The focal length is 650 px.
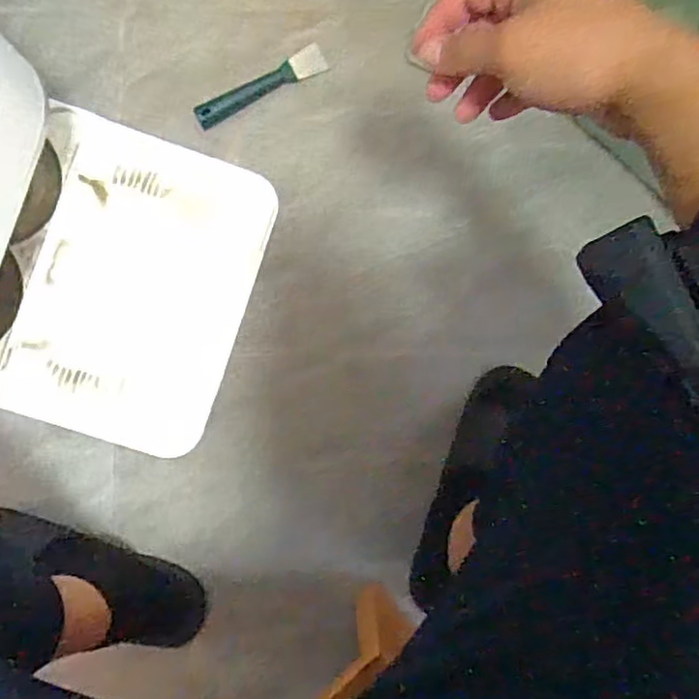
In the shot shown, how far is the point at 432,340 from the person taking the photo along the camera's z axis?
0.753m

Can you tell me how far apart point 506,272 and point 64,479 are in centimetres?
55.1

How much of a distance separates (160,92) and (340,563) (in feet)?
1.911

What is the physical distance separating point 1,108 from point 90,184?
0.197 m

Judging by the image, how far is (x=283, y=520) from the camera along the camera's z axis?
75.1cm

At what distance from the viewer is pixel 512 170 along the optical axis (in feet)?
2.373

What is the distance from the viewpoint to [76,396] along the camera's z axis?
2.388 ft

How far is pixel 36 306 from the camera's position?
719mm

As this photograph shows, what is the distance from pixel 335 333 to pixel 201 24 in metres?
0.397

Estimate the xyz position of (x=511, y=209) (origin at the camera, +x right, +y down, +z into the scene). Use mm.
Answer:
(180, -155, 724)

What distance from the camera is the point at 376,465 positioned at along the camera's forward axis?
0.749 meters

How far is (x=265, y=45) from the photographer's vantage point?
0.767 m

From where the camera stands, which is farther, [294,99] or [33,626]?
[294,99]

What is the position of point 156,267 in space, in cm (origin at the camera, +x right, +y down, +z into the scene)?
(-21.9, -9.3, 74.0)

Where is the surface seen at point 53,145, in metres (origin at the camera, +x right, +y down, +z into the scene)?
(-0.327, -0.226, 0.722)

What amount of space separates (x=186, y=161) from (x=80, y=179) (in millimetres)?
117

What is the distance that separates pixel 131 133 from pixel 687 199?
0.627 meters

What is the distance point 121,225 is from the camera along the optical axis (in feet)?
2.410

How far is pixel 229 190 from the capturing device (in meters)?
0.740

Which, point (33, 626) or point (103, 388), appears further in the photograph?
point (103, 388)
